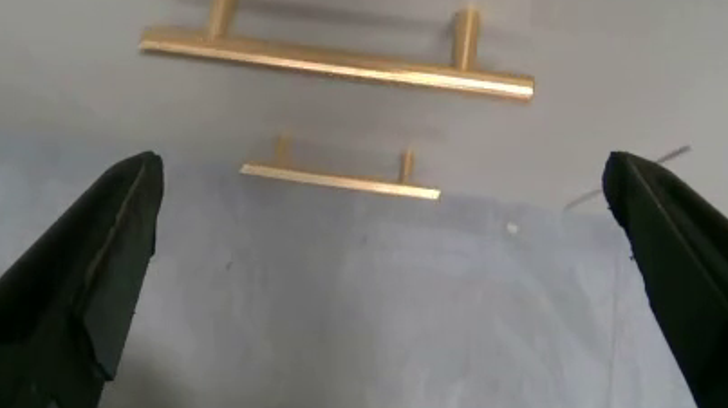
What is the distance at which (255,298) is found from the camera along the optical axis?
0.67 m

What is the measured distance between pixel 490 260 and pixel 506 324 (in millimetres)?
71

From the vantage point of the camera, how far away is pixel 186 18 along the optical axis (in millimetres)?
258

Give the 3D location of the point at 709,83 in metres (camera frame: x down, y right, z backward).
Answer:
(-0.051, 0.145, -0.252)

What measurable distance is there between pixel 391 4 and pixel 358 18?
0.02 metres

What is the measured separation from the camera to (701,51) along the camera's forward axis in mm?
227

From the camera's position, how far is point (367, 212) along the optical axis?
2.245 feet

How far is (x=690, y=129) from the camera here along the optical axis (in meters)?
0.30

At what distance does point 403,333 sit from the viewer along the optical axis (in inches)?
26.09

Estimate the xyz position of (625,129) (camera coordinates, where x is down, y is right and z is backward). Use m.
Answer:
(-0.040, 0.138, -0.315)

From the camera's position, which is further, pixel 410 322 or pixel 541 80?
pixel 410 322

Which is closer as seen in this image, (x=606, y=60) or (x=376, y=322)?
(x=606, y=60)

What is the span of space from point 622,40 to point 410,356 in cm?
49.2

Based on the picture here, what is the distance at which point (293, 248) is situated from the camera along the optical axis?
676 millimetres

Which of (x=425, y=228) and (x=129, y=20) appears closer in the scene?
(x=129, y=20)

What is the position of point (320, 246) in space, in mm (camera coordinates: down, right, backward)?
(48, -49, -677)

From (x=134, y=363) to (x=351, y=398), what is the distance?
242mm

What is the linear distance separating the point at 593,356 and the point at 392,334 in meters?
0.22

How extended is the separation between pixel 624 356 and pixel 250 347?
1.346 feet

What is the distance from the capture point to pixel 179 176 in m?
0.70

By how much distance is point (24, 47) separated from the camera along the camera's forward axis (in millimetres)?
329
